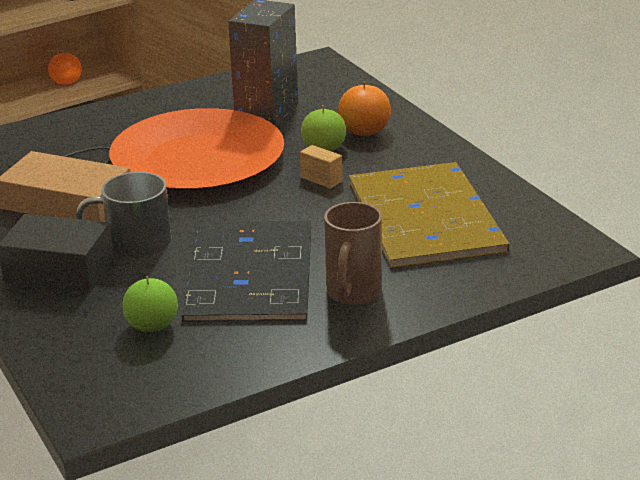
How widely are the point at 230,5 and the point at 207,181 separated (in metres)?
0.874

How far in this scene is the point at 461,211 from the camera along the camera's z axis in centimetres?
176.4

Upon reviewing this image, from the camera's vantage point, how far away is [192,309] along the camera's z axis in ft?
5.198

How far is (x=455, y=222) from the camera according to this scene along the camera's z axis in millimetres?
1739

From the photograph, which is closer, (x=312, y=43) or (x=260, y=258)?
(x=260, y=258)

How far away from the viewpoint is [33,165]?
183.8 cm

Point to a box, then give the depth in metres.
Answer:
(56, 252), 1.620 metres

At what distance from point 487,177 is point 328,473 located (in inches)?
42.21

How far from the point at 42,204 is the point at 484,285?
0.615m

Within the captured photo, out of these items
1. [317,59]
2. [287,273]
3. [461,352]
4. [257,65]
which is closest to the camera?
[287,273]

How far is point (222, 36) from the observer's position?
8.881 feet

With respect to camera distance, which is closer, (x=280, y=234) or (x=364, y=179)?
(x=280, y=234)

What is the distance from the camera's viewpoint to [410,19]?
4901mm

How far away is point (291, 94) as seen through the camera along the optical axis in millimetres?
2063

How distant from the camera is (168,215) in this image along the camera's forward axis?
5.654 ft

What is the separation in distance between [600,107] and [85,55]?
1842 mm

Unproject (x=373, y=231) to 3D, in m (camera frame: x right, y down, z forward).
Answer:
(0.064, -0.010, 1.560)

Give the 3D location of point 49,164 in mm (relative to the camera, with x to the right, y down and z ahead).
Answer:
(-379, -106, 1839)
